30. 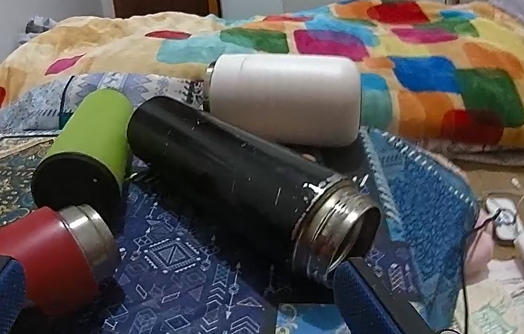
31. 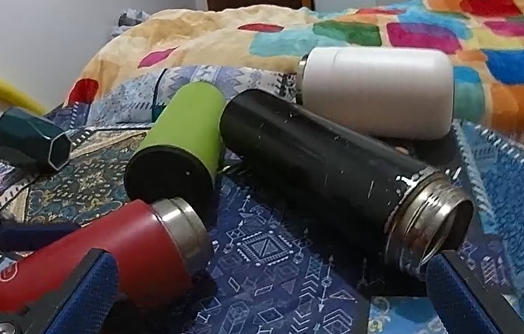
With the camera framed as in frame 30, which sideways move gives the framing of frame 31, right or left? Left.
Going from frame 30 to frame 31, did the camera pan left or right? Left.
